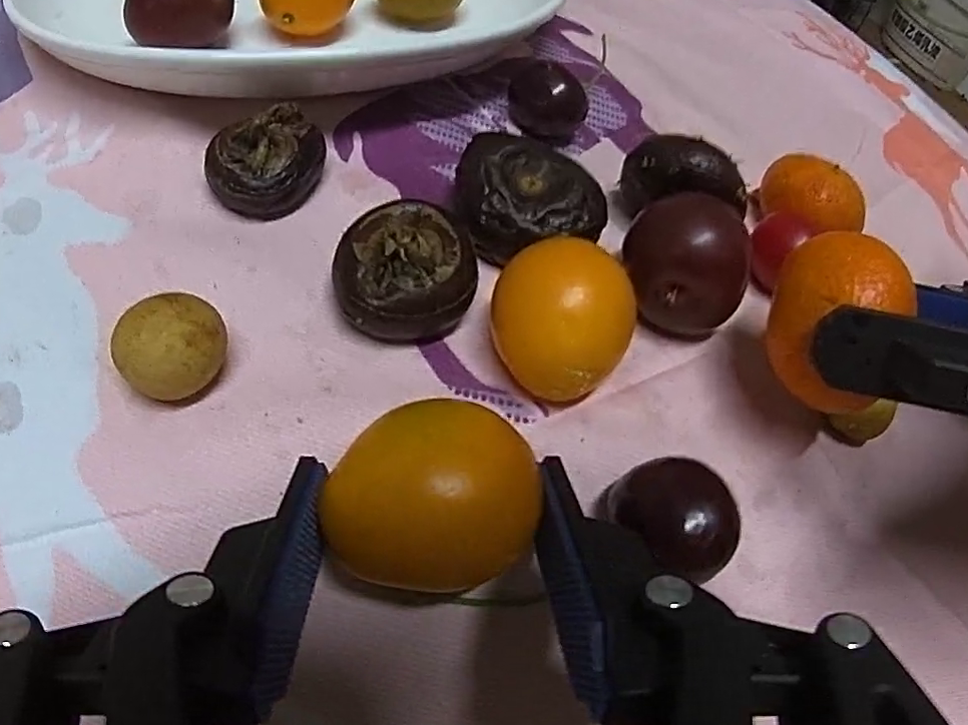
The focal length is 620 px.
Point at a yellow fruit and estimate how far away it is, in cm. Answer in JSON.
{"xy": [432, 494], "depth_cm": 9.8}
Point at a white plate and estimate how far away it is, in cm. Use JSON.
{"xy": [116, 51], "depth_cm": 15.6}
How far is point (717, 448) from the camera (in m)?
0.147
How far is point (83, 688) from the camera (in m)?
0.063
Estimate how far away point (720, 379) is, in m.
0.161
